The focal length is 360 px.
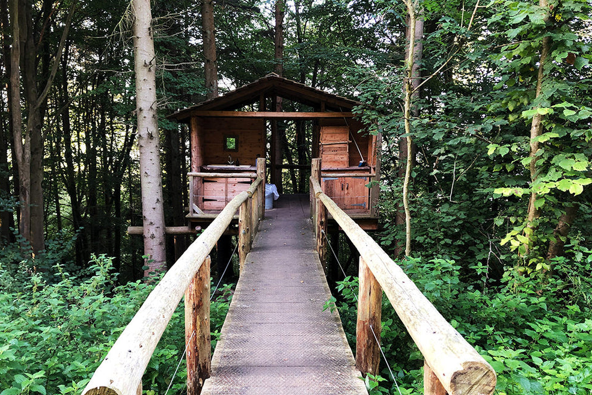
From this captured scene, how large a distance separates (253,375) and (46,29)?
47.4 feet

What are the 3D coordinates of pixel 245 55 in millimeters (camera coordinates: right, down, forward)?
(-2427, -6813, 17458)

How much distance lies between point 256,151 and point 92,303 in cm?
977

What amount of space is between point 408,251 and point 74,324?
4.98 meters

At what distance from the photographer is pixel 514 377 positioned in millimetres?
2199

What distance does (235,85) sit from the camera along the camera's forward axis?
72.0 feet

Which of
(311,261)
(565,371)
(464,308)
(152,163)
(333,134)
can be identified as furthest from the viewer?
(333,134)

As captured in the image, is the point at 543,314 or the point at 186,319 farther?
the point at 543,314

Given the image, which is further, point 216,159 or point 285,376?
point 216,159

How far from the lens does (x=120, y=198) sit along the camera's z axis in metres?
24.4

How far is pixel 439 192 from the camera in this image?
8.26 metres

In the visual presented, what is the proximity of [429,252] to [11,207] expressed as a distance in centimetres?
1042

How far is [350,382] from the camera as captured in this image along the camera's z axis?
8.23 feet

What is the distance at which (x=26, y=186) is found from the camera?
394 inches

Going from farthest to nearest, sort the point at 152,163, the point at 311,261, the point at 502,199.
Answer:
the point at 152,163, the point at 502,199, the point at 311,261

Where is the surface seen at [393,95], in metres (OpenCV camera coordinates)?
(2.26, -2.36, 8.39)

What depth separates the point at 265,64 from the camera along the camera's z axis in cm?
1779

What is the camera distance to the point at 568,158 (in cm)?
437

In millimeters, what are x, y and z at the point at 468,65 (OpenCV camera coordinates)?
(4113, -3139, 8671)

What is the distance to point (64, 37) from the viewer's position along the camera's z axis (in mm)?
10533

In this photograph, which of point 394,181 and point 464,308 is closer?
point 464,308

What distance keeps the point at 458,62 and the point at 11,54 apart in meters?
12.1

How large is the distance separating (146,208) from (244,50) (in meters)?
12.0
